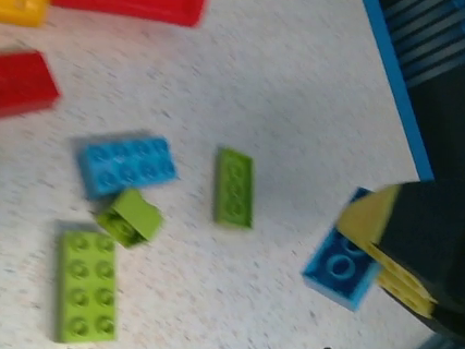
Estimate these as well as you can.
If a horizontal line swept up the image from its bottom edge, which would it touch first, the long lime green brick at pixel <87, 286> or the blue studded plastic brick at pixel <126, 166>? the long lime green brick
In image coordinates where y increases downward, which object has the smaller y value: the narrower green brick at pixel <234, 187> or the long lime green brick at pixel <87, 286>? the narrower green brick
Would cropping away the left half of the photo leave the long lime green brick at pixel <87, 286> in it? no
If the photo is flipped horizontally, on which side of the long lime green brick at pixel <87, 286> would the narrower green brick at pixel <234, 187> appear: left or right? left
